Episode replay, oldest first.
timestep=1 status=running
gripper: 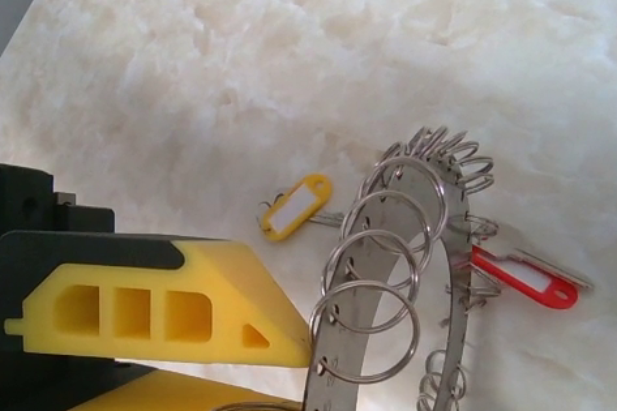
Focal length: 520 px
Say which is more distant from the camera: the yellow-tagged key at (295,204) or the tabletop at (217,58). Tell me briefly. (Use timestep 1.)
Looks like the tabletop.
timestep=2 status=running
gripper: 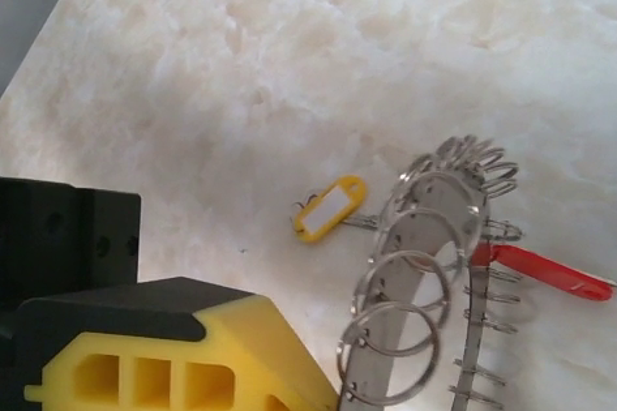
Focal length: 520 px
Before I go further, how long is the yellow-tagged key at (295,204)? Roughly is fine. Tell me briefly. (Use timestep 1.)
I make the yellow-tagged key at (295,204) about 2 inches.
